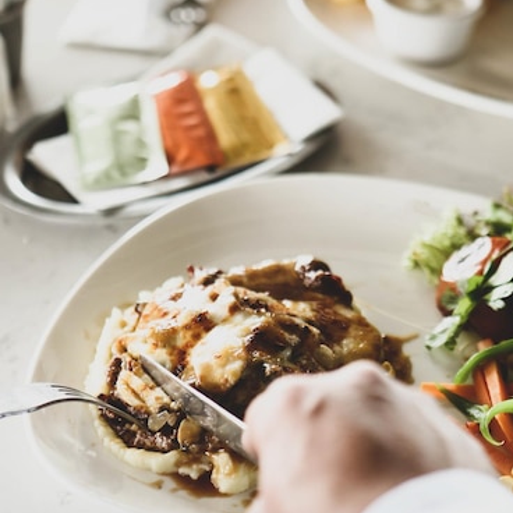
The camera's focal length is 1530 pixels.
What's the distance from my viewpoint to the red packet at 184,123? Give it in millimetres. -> The depth is 903mm.
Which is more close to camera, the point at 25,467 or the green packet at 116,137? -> The point at 25,467, I think.
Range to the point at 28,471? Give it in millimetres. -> About 735mm.
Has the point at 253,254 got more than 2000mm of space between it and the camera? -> nope
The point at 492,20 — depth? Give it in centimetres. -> Approximately 102.7cm.
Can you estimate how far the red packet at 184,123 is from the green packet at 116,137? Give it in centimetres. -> About 4.1cm.
